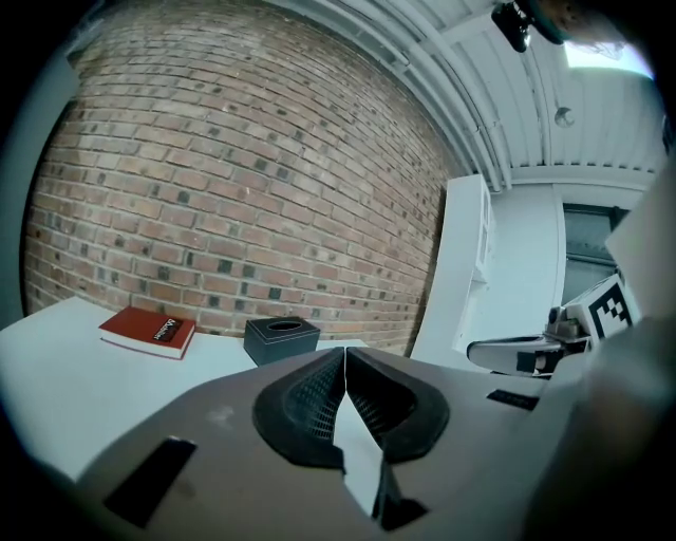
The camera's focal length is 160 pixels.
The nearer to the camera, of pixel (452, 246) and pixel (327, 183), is pixel (327, 183).
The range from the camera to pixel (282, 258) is 52.1 centimeters.
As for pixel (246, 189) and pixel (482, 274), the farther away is pixel (482, 274).
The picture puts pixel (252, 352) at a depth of 37.5 centimeters.
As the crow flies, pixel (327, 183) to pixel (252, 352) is 62.1 centimeters.
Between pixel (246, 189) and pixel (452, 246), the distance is 111.7 centimeters.
